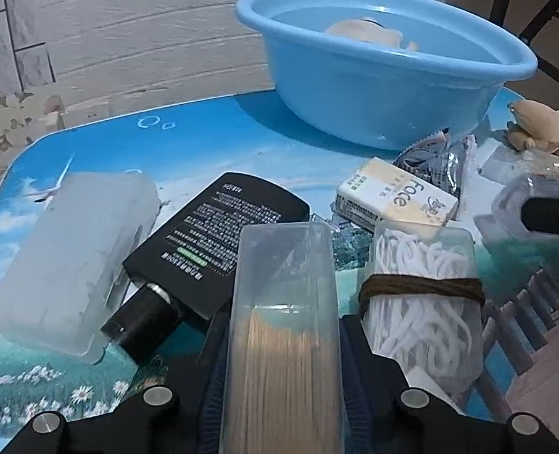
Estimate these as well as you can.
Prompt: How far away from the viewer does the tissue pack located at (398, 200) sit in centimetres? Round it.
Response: 21 centimetres

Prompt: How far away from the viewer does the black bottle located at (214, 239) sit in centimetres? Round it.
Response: 18 centimetres

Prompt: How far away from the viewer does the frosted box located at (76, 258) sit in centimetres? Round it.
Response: 17 centimetres

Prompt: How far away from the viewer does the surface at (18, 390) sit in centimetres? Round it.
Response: 14 centimetres

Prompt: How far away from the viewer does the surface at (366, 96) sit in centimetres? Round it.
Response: 23 centimetres

